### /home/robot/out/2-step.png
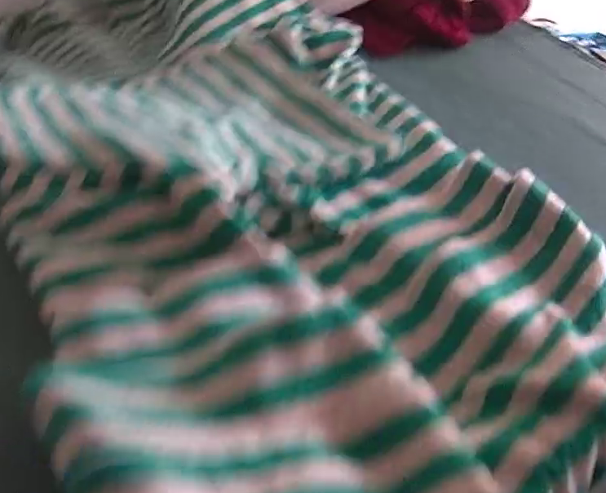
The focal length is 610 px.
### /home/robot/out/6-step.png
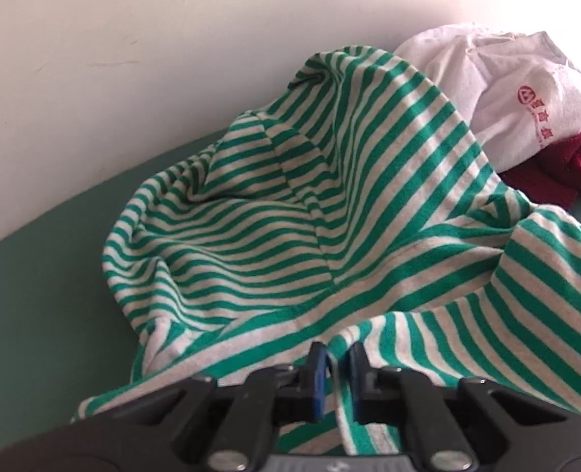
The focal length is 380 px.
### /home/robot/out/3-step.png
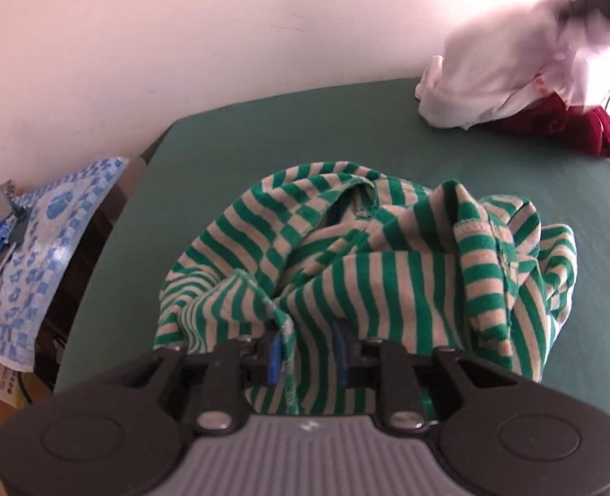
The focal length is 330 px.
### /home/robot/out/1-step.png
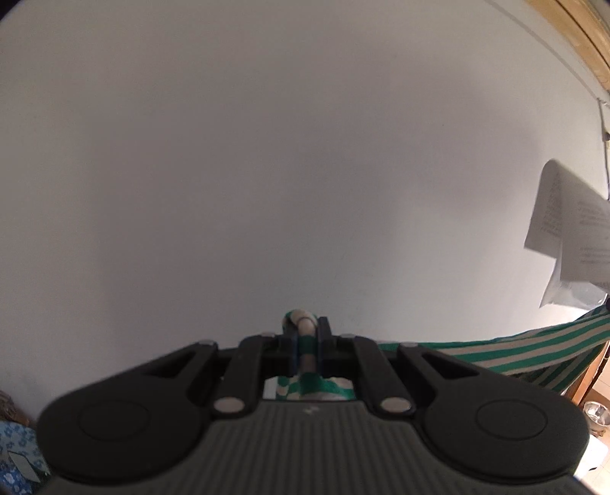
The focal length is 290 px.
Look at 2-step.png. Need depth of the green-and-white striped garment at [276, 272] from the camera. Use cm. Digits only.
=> 23
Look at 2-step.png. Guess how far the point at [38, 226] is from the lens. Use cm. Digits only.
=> 27
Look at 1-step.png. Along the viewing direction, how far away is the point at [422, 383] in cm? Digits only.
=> 7
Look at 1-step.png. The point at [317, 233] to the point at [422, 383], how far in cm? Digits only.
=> 35
